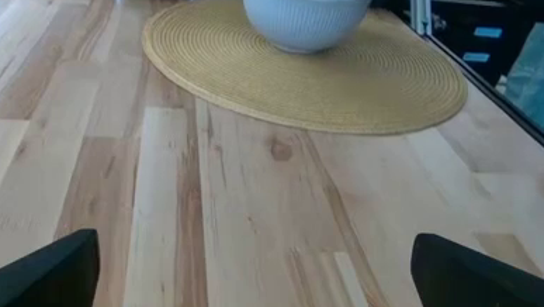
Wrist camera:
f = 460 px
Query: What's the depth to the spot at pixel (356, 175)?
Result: 14.8 in.
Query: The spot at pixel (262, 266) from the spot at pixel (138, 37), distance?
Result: 14.5 in.
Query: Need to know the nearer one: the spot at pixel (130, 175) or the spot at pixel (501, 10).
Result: The spot at pixel (130, 175).
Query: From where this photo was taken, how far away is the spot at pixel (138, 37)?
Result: 21.2 in.
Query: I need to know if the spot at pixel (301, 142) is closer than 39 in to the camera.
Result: Yes.
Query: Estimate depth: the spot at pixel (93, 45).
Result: 19.6 in.
